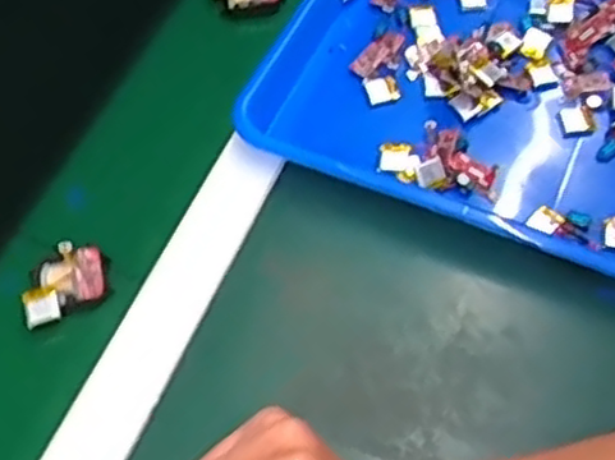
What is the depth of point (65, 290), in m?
0.518
